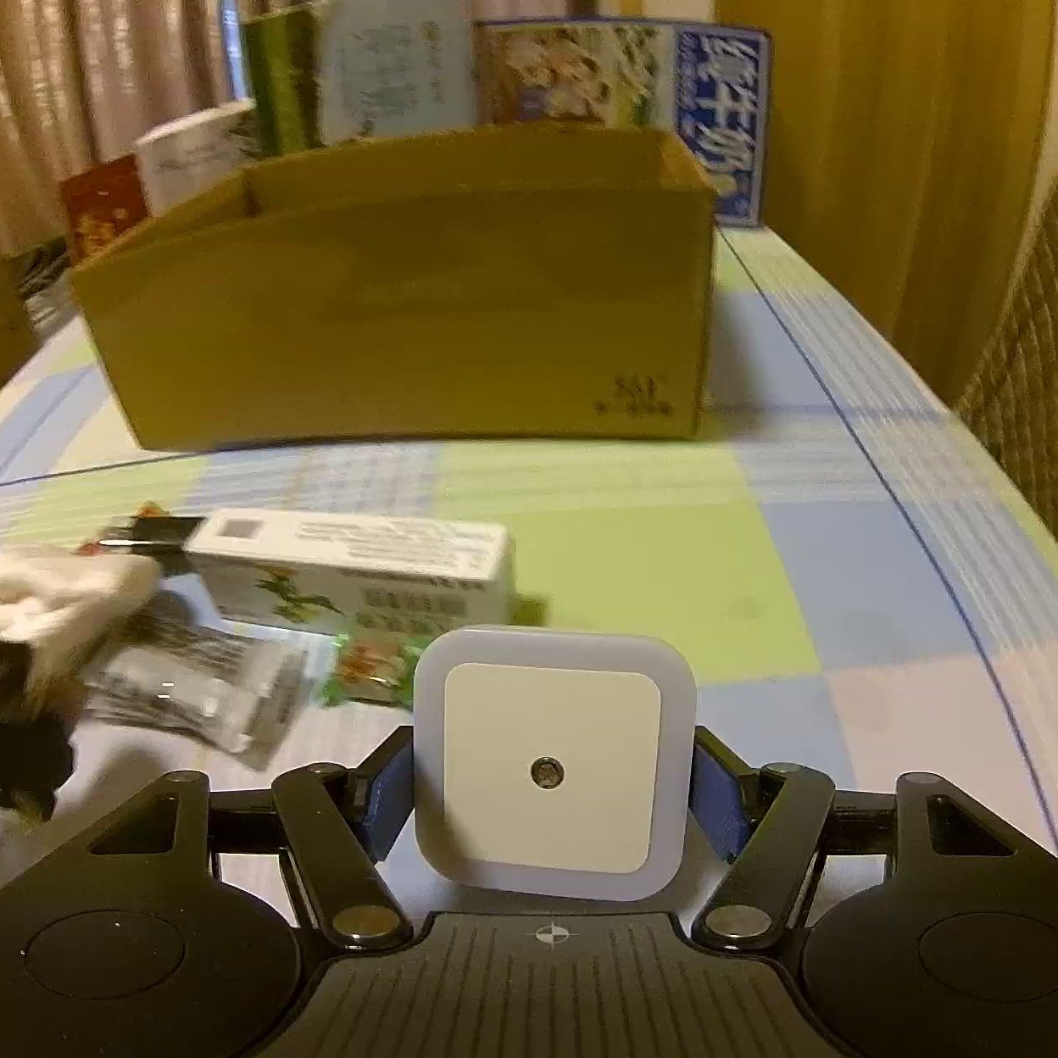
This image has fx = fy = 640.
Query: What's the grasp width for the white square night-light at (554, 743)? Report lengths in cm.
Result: 5.5 cm
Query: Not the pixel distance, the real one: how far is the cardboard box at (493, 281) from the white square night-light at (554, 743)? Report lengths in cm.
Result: 20.6 cm
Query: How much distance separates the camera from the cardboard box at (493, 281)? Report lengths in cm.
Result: 24.8 cm
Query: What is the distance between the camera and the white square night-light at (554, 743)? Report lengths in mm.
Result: 122 mm
